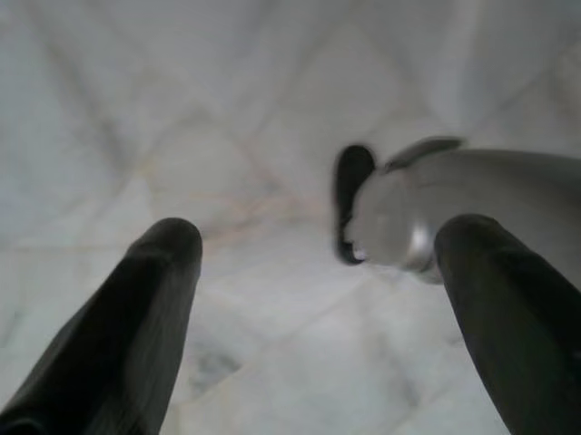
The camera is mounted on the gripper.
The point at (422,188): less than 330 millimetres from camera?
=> yes
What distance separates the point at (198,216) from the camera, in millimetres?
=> I'd estimate 621 millimetres.
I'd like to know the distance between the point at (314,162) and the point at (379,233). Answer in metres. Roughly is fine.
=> About 0.35 metres apart.
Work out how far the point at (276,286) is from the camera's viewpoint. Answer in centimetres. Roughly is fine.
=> 63 centimetres, roughly.
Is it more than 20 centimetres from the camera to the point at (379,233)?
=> yes
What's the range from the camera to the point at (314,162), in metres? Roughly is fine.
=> Roughly 0.60 metres.
